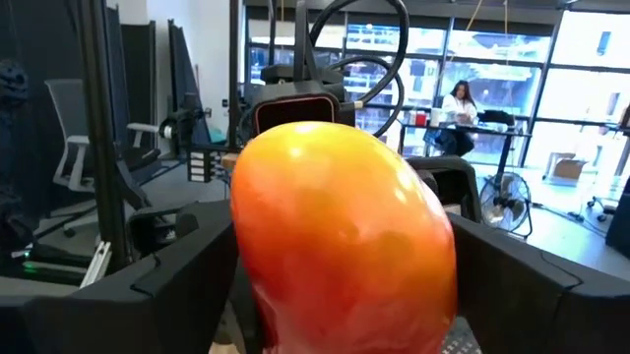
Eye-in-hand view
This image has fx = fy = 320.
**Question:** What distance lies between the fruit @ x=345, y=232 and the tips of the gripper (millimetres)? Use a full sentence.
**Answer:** The fruit @ x=345, y=232 is located 40 mm from the end effector's fingertips.

